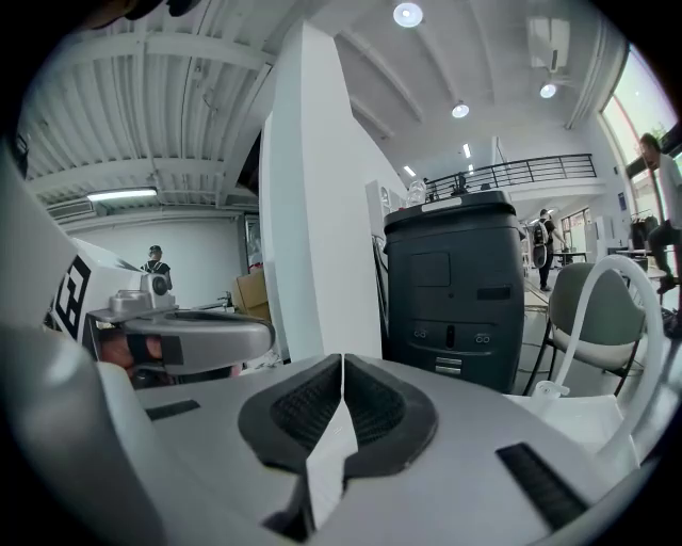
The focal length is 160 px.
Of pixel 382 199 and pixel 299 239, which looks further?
pixel 382 199

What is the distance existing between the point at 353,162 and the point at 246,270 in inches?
79.76

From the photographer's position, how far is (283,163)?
385 millimetres

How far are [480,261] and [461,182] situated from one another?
6009 mm

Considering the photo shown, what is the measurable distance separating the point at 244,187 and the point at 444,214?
3.014 meters

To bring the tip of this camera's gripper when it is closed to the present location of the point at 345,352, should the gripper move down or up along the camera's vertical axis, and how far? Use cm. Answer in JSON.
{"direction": "down", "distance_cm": 15.3}

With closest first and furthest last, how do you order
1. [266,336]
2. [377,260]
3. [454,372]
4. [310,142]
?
[266,336] < [310,142] < [454,372] < [377,260]

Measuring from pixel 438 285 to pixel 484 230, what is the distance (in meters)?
0.242

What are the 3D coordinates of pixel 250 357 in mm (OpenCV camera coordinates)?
(-64, 58, 96)

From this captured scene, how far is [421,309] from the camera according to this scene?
573 mm

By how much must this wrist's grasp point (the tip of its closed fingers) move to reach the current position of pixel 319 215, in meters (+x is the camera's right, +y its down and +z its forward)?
(-0.049, -0.185, 0.246)

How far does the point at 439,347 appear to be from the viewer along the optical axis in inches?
20.79

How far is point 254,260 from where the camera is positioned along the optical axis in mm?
1908

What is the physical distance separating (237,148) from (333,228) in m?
2.152

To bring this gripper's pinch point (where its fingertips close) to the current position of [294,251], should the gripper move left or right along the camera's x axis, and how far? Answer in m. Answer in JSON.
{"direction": "left", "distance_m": 0.113}

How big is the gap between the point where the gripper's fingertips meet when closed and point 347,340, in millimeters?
324

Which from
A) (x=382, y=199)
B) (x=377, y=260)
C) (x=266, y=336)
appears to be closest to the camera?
(x=266, y=336)

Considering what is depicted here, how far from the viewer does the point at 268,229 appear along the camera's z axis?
4.014 feet

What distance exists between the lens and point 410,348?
60.8 cm

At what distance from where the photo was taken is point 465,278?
465mm

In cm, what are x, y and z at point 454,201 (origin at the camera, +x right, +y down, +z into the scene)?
(33.7, -22.2, 40.9)

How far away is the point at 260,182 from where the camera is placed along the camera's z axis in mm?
1188

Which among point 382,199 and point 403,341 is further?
point 382,199

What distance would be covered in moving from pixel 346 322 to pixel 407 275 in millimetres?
332

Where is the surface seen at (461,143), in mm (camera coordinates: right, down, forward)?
(3950, -4362, 3747)

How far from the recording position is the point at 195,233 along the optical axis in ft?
8.407
